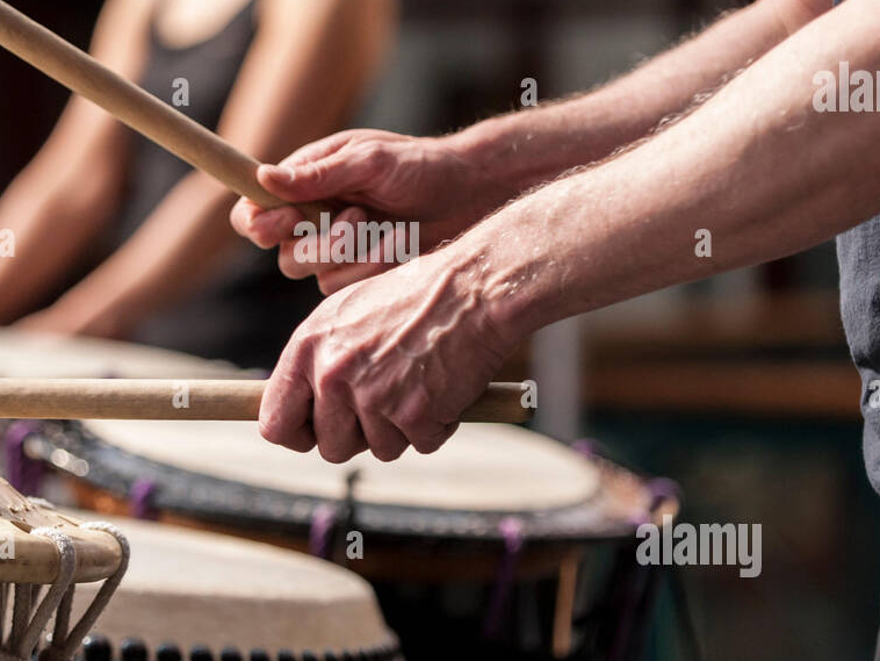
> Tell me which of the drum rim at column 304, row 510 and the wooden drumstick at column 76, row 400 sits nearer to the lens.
The wooden drumstick.
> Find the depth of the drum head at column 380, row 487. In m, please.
1.72 m.
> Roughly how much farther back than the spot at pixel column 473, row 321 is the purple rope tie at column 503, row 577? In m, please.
0.48 m.
